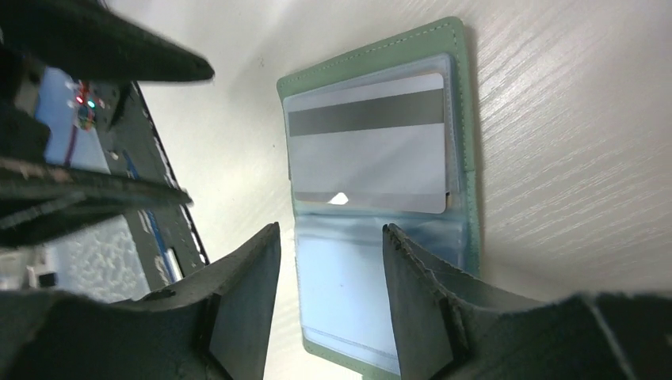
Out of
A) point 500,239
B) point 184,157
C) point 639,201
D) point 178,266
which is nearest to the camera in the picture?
point 639,201

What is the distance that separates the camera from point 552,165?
117 mm

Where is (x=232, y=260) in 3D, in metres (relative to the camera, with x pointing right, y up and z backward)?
(-0.030, -0.020, -0.101)

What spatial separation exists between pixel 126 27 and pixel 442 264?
0.153m

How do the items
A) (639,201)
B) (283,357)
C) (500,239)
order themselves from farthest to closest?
1. (283,357)
2. (500,239)
3. (639,201)

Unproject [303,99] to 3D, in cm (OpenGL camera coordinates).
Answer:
(-1.6, 4.8, -17.8)

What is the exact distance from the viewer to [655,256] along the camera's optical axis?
0.337 feet

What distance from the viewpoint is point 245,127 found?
0.736 feet

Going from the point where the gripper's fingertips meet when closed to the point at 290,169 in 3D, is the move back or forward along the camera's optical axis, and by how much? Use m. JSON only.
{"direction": "forward", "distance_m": 0.044}

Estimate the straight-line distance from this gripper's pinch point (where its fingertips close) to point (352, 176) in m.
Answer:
0.029

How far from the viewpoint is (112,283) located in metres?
0.421

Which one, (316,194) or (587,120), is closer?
(587,120)

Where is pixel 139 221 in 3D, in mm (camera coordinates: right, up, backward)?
(-197, -30, -344)

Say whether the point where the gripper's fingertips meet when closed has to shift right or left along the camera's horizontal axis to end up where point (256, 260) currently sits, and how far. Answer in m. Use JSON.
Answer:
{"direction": "left", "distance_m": 0.021}

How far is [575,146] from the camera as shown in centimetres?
11.3

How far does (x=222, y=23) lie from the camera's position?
0.752 feet

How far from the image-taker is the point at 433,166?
13.7 centimetres

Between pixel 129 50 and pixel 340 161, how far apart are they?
10.4 cm

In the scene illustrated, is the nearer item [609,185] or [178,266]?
[609,185]

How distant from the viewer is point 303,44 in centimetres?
18.5

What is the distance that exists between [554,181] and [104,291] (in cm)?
51.8

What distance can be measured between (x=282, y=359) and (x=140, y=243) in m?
0.213

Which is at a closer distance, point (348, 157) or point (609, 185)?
point (609, 185)

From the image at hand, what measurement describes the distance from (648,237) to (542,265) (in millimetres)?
31

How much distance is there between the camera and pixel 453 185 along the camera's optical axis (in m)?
0.135

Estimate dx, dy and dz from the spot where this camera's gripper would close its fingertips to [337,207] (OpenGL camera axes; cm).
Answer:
(0.3, 0.9, -2.1)

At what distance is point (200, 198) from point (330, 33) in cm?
16.6
